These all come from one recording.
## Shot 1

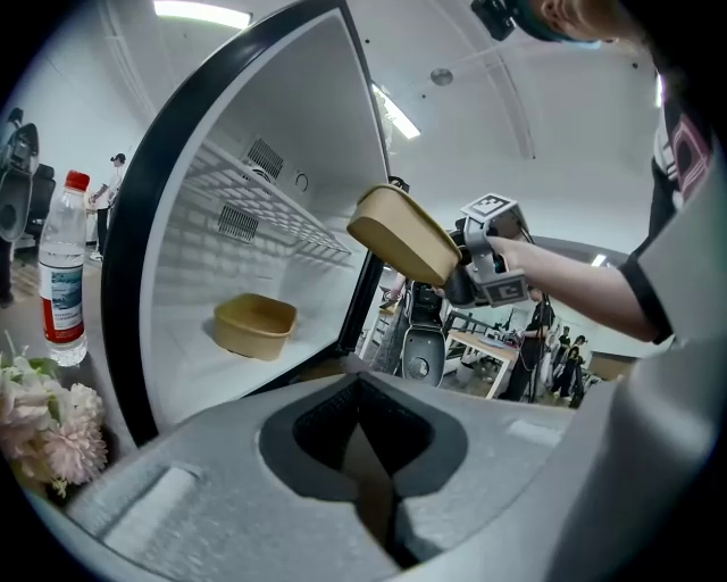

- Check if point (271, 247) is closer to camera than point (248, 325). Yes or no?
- no
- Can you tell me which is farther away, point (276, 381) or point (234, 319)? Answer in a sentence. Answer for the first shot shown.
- Comparing point (276, 381) with point (234, 319), the object at greater depth is point (234, 319).
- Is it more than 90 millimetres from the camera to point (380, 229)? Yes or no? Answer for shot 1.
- yes
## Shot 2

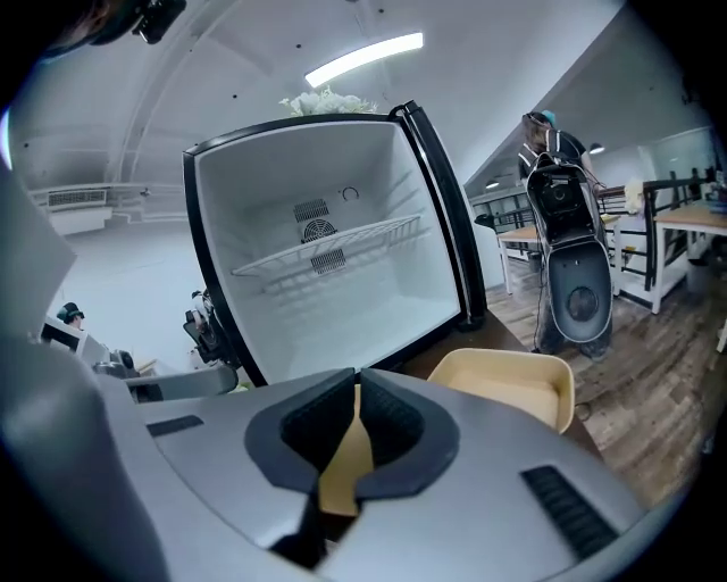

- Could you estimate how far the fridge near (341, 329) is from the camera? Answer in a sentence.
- From where the picture was taken, the fridge near (341, 329) is about 442 millimetres away.
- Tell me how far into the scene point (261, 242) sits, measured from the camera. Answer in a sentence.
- The estimated depth of point (261, 242) from the camera is 395 millimetres.
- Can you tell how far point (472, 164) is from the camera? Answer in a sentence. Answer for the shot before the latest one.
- Measured from the camera, point (472, 164) is 2027 millimetres away.
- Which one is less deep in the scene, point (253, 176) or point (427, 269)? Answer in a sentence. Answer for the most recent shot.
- Comparing how far point (253, 176) and point (427, 269) are from the camera, the nearer is point (253, 176).
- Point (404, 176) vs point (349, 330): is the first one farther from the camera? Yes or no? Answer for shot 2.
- no
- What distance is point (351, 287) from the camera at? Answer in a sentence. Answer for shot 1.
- Along the camera's viewing axis, point (351, 287) is 416 millimetres out.
